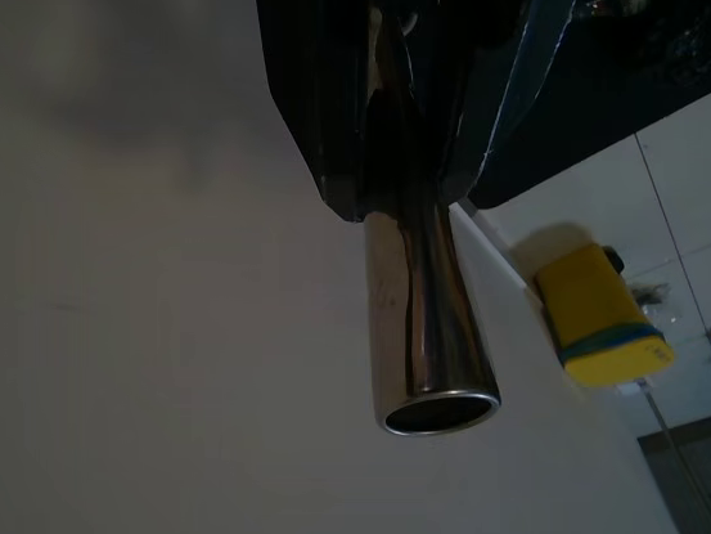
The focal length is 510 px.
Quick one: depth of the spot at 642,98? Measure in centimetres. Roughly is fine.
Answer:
~93 centimetres
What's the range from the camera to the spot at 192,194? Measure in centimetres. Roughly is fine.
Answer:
~38 centimetres
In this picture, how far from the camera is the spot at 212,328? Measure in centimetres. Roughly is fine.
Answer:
~33 centimetres
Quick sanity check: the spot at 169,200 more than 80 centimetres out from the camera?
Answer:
no
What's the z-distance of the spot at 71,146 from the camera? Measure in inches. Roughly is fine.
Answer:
~12 inches
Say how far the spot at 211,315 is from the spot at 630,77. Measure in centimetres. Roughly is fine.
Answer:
~88 centimetres
